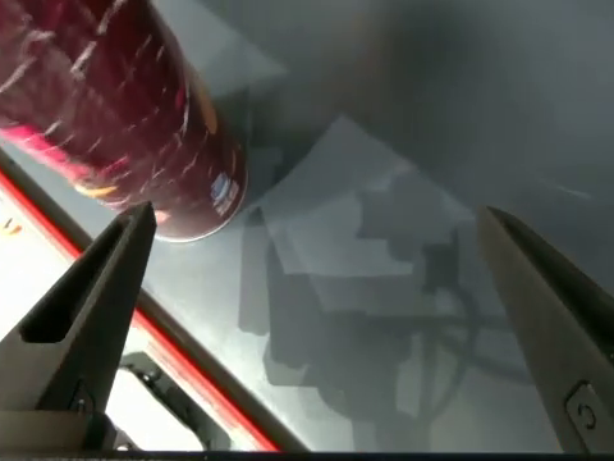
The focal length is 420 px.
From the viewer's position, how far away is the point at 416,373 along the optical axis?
0.707 feet

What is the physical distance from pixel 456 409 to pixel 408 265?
0.07 m

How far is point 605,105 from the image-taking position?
258 millimetres

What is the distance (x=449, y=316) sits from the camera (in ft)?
0.73

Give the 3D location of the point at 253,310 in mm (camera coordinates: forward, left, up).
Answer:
(217, 28, -42)

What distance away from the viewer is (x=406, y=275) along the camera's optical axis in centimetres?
22.6

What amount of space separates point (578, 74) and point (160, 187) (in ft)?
0.85

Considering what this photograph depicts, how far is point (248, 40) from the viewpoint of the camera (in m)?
0.25

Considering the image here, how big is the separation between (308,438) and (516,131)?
8.11 inches

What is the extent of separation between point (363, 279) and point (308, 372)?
0.06 metres

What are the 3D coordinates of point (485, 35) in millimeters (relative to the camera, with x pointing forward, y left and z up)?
(262, -110, 121)

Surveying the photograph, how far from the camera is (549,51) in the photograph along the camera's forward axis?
263mm

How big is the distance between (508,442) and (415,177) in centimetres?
14.4

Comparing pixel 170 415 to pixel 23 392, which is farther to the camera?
pixel 170 415

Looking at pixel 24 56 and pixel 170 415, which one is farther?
pixel 170 415

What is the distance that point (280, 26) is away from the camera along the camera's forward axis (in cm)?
25.6

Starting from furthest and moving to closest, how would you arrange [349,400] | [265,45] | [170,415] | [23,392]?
1. [170,415]
2. [265,45]
3. [349,400]
4. [23,392]

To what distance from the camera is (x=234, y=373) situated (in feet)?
0.69

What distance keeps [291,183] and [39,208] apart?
5.55 inches

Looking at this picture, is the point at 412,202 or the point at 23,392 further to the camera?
the point at 412,202

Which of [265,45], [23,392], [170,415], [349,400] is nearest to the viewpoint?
[23,392]

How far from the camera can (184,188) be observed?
0.16m

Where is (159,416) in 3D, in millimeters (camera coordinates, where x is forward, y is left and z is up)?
(874, 317, -398)
